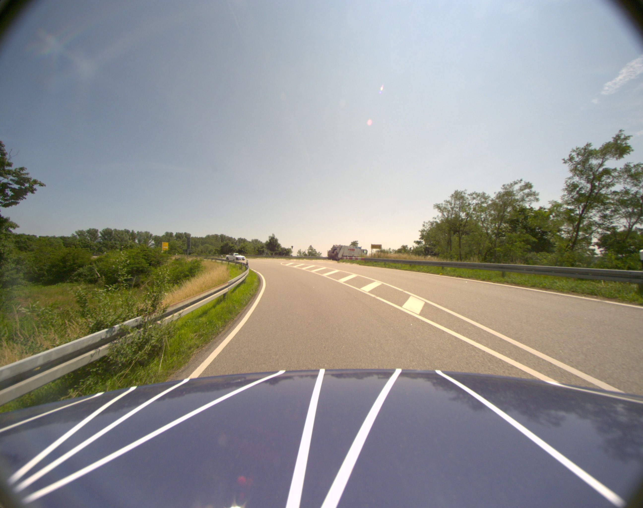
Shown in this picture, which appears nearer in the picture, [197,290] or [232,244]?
[197,290]

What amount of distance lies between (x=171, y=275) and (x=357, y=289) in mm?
19993

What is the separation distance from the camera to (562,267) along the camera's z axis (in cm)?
1061

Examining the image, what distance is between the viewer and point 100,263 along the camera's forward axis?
138 ft

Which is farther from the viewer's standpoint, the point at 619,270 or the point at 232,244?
the point at 232,244

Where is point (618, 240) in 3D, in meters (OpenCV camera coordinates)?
(15.23, -0.80, 11.63)

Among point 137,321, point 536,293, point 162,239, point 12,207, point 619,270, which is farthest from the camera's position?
point 162,239

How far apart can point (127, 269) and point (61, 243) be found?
2554 cm

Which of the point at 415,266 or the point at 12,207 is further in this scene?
the point at 12,207

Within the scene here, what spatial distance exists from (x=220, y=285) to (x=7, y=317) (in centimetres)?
1886

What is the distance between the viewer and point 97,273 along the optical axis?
3942cm

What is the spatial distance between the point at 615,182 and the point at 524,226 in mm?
5150

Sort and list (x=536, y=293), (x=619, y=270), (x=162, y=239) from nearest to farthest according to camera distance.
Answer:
(x=536, y=293)
(x=619, y=270)
(x=162, y=239)

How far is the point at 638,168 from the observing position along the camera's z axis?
11208 mm

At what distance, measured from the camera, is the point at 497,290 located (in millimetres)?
8409

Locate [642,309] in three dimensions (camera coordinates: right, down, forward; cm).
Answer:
(734, 120, 518)

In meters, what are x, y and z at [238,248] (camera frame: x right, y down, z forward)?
(-29.82, -2.79, 79.74)

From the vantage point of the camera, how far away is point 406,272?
16102 millimetres

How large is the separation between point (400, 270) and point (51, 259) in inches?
2303

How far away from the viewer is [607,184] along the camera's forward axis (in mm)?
12690

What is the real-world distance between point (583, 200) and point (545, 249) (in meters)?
5.47

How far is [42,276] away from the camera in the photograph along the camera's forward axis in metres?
41.4

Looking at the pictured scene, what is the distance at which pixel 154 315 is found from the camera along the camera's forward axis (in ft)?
11.8
